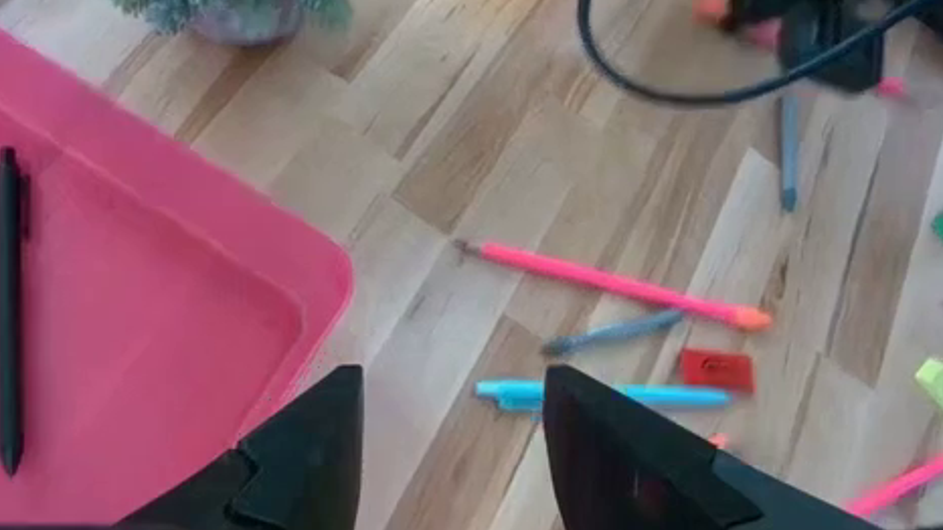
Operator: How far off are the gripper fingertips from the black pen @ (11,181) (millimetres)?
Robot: 273 millimetres
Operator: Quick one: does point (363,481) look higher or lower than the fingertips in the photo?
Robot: lower
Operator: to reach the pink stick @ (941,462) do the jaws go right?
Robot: yes
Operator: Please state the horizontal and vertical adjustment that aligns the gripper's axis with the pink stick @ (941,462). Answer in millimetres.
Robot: 303 millimetres to the right, then 171 millimetres down
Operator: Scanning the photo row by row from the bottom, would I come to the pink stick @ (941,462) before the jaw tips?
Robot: yes
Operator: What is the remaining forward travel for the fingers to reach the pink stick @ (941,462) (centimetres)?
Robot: 22.5 centimetres
